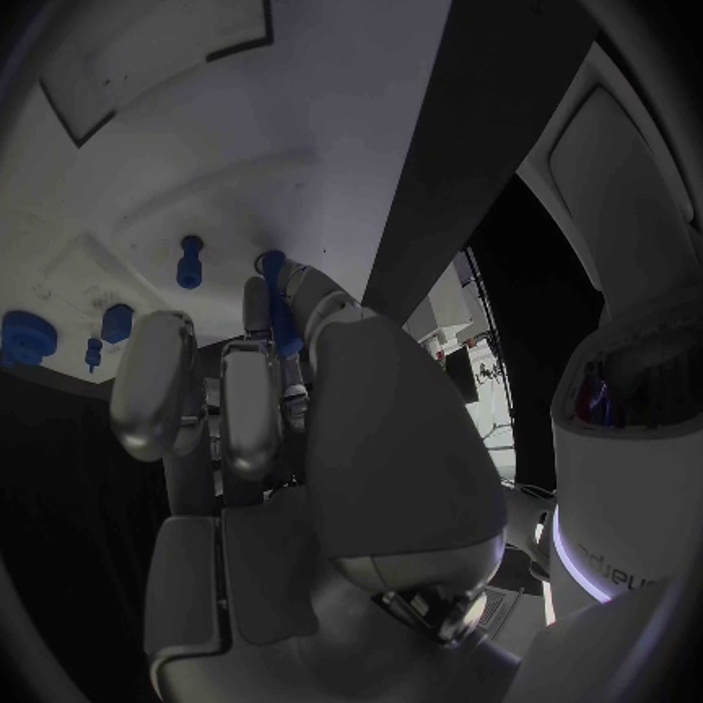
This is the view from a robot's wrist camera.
Of the surface at (498, 397) and the surface at (152, 295), nearest the camera position is the surface at (152, 295).
Measured from the camera, the surface at (425, 319) is 1.60 metres away.
From where the picture was taken, the surface at (479, 412) is about 3.25 metres away.
Measured from the camera, the surface at (308, 218) is 0.11 metres away.
Behind the surface at (254, 231), at a greater camera distance, sits the surface at (438, 318), by 1.44 metres.
